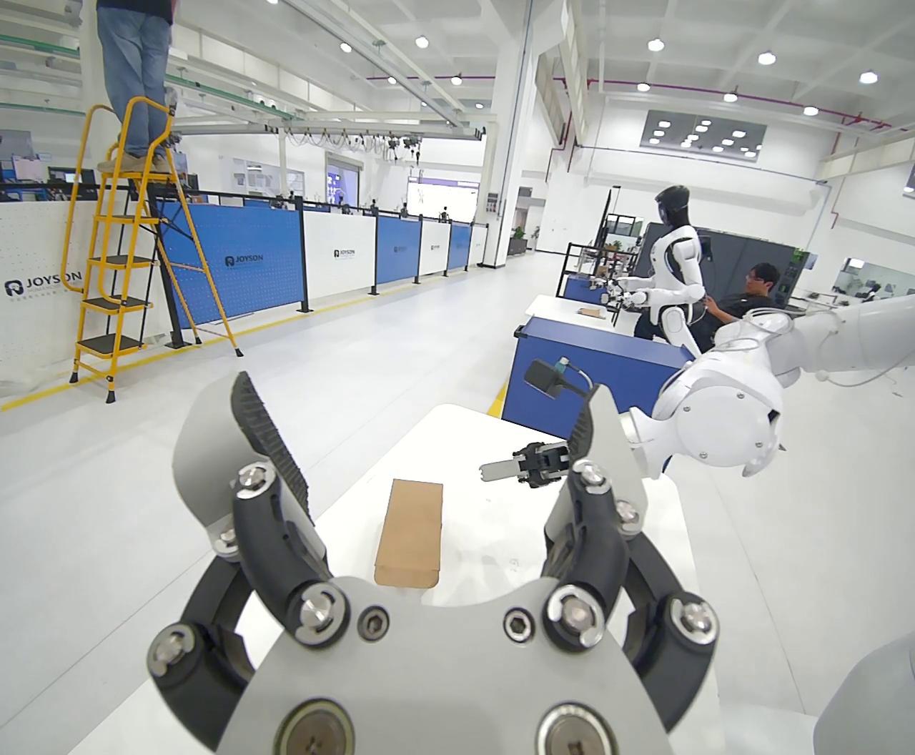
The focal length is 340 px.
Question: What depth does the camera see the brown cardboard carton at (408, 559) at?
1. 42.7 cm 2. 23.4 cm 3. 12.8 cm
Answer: 1

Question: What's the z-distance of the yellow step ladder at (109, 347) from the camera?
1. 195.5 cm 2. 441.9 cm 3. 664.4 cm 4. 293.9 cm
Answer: 1

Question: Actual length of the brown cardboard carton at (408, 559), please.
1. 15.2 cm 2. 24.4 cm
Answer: 1

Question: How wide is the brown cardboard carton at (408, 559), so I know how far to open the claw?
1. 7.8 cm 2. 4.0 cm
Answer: 1

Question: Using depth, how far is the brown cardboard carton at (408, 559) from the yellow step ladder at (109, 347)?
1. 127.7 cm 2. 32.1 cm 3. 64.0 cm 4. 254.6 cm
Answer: 4

